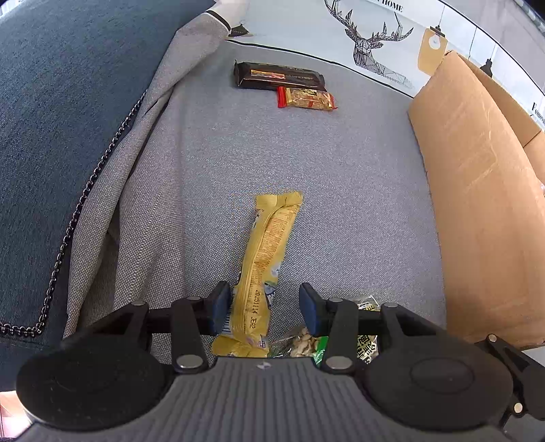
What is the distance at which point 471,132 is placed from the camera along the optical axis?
18.0 cm

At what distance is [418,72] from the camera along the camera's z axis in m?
0.37

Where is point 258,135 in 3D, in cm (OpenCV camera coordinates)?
(-0.7, -9.0, 23.3)

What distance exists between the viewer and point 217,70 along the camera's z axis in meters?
0.27

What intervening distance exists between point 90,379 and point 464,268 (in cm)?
26.6

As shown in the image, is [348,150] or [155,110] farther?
[348,150]

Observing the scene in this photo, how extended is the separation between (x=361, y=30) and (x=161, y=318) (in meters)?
0.54

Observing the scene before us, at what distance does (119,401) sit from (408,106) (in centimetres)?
44.5

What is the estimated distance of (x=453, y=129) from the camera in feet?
0.69

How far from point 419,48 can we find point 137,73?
52.6 centimetres

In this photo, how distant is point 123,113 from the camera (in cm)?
16.5

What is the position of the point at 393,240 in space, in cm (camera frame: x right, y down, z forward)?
(11.6, 1.1, 21.1)

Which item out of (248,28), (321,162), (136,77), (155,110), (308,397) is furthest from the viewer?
(248,28)

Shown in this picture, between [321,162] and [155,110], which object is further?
[321,162]

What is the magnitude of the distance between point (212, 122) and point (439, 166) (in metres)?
0.26

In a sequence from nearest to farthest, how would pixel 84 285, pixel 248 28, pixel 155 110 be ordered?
pixel 84 285 < pixel 155 110 < pixel 248 28

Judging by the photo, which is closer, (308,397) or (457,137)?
(308,397)

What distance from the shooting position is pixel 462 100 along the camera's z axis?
0.625 feet

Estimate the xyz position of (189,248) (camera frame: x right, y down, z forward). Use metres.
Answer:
(-0.055, 0.014, 0.177)

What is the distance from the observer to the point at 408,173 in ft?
0.83

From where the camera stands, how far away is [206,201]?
19.4 cm

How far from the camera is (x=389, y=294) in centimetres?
18.8

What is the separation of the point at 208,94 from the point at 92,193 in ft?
0.57
